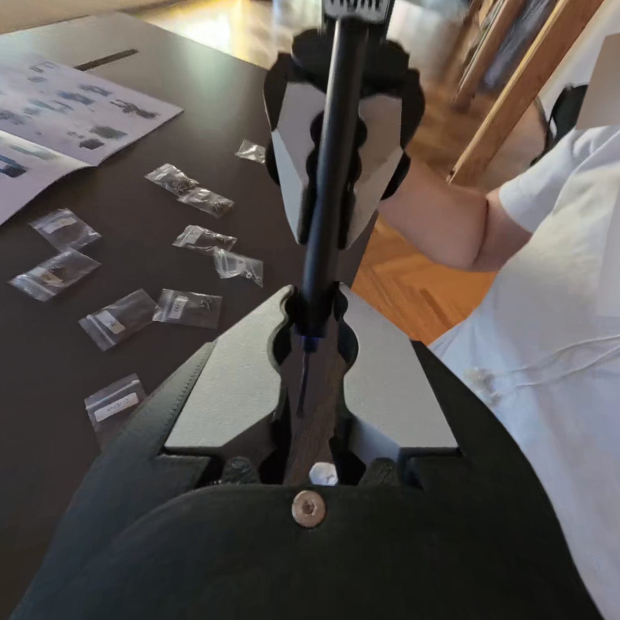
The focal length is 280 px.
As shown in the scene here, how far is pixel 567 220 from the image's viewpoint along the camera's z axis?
0.234m

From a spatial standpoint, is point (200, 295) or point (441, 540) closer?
point (441, 540)

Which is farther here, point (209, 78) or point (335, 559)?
point (209, 78)

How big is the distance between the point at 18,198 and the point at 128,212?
0.110m

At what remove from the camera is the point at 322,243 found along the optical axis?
124 millimetres

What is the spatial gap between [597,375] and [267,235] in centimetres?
34.1

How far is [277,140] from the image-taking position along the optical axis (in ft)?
0.483

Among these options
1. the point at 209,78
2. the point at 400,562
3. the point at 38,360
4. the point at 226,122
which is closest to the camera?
the point at 400,562

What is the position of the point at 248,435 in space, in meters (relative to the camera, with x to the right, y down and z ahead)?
(-0.014, 0.030, 0.067)

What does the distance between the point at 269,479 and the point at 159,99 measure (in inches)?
24.74

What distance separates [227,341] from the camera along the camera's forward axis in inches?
3.79

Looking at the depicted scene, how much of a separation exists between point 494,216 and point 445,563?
1.299 feet

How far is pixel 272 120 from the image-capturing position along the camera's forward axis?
150mm

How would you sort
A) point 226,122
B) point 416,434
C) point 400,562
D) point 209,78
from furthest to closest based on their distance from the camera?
1. point 209,78
2. point 226,122
3. point 416,434
4. point 400,562

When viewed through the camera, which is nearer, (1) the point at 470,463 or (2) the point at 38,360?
(1) the point at 470,463

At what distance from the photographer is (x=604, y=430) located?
0.160 meters

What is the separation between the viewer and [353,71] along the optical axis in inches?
4.79

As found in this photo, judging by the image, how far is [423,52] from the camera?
4740mm

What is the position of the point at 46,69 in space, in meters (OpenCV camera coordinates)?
(-0.448, -0.408, 0.497)

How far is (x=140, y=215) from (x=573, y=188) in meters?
0.454

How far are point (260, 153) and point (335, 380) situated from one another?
39.9 centimetres

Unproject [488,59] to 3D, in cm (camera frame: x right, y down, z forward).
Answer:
(215.0, -299.8, 334.4)

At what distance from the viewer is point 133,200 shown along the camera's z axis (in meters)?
0.367
